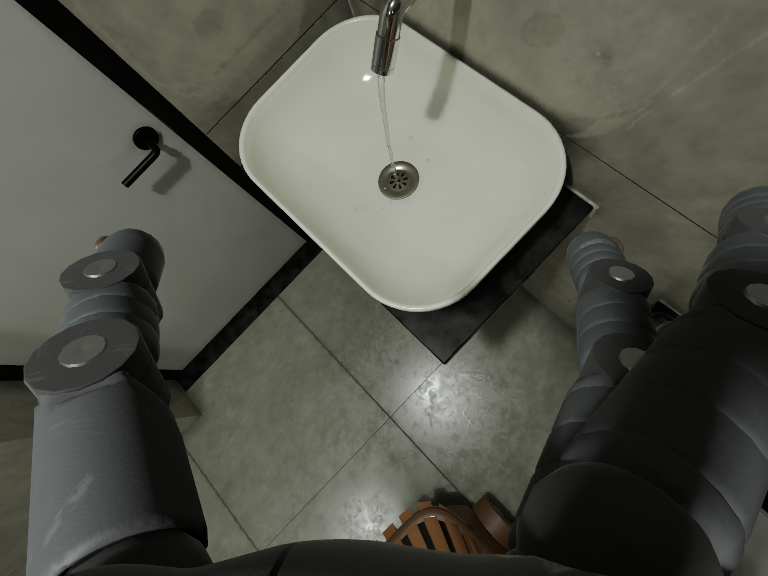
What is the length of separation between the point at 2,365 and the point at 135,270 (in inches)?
49.11

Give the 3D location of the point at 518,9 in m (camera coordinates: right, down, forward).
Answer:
(0.157, -0.325, 0.476)

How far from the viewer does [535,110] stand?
1.918ft

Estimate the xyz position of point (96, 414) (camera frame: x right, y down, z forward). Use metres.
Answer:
(-0.050, 0.022, 0.071)

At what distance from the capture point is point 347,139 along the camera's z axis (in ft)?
2.474

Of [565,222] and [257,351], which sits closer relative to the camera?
[565,222]

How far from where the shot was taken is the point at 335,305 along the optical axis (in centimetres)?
153.8

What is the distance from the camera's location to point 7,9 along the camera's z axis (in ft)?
1.920

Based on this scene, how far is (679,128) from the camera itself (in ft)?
1.439

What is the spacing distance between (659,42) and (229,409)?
158.4 cm

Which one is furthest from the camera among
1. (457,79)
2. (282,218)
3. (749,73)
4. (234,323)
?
(234,323)

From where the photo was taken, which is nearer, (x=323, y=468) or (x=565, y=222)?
(x=565, y=222)

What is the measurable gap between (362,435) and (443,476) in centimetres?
30.0

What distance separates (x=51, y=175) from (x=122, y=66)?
250 mm

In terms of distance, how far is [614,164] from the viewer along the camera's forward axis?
1.844ft

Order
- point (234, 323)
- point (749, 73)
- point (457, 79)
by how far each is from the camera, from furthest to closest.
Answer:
point (234, 323) → point (457, 79) → point (749, 73)

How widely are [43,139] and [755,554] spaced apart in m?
1.759

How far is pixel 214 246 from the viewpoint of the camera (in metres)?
1.245

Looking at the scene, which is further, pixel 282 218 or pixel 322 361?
pixel 322 361

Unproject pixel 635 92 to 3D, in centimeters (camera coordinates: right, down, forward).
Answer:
(27.4, -21.3, 44.5)

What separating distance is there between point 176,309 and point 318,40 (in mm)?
974

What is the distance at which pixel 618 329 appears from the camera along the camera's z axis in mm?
93

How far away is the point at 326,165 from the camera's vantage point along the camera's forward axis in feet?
2.462
